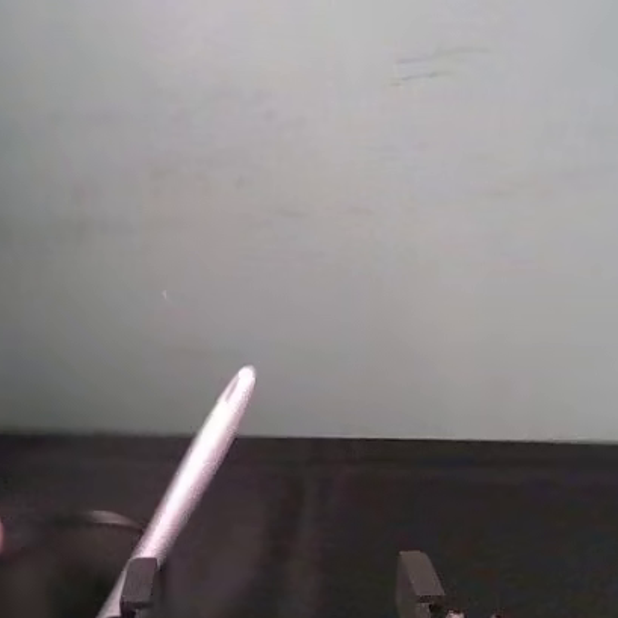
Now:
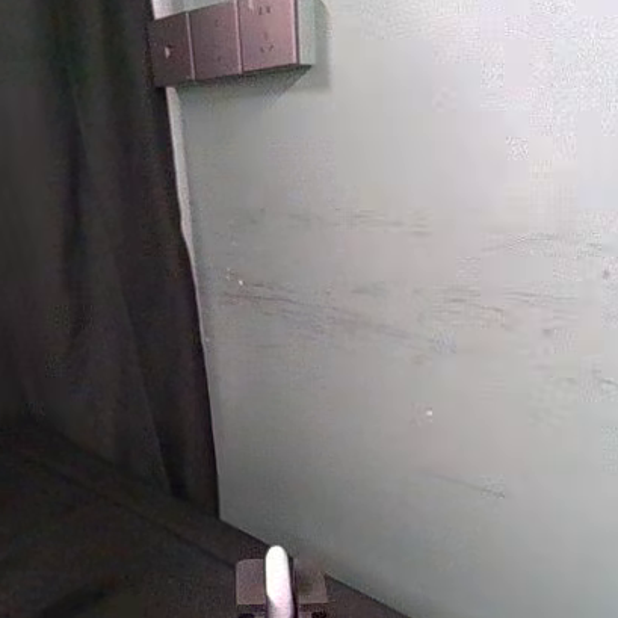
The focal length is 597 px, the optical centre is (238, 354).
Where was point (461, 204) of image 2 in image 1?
[139, 81]
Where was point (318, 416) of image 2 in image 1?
[66, 335]
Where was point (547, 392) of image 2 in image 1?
[253, 239]
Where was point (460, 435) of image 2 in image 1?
[196, 306]
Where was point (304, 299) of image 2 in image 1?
[21, 217]
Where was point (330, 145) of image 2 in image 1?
[5, 47]
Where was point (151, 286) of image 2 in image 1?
out of view
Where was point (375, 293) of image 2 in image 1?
[87, 190]
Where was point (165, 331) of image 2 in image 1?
out of view
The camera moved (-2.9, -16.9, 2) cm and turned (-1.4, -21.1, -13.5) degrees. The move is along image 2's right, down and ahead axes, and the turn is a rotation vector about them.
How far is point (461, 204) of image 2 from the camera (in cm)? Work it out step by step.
In image 1: (139, 81)
Lens distortion: small
Corrected for the turn = (139, 81) rotated by (1.4, 21.1, 13.5) degrees = (431, 66)
Shift in y = 66 - 204 = -138 px
Pixels from centre = 66 - 354 = -288 px
Depth = (focal length * move down - pixels from centre * move ahead) / shift = (597 * (-16.9) - (-288) * 2) / (-138) = (-10089.3 - (-576)) / (-138) = -9513.3 / (-138) = 68.9 cm
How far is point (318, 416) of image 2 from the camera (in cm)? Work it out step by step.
In image 1: (66, 335)
Lens distortion: small
Corrected for the turn = (66, 335) rotated by (1.4, 21.1, 13.5) degrees = (299, 308)
Shift in y = 308 - 416 = -108 px
Pixels from centre = 308 - 354 = -46 px
Depth = (focal length * move down - pixels from centre * move ahead) / shift = (597 * (-16.9) - (-46) * 2) / (-108) = (-10089.3 - (-92)) / (-108) = -9997.3 / (-108) = 92.6 cm
